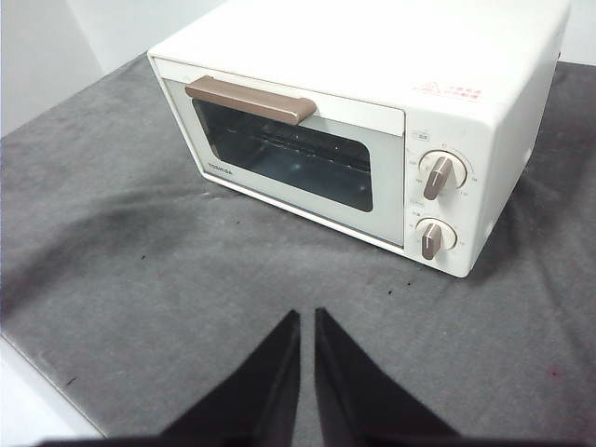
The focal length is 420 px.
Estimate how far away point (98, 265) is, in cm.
51.9
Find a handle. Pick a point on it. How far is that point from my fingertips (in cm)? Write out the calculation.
Where the fingertips would meet: pixel (308, 323), depth: about 12.3 cm
Handle: pixel (272, 106), depth: about 35.5 cm
Ahead = object depth - fingertip depth = 35.5 - 12.3 = 23.2 cm
Right of the fingertips: about -2.9 cm
Down from the fingertips: about -12.8 cm
Straight-line distance = sqrt(ahead^2 + right^2 + down^2) = sqrt(23.2^2 + (-2.9)^2 + (-12.8)^2) = 26.7 cm
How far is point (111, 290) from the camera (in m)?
0.489
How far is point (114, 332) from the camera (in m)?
0.449
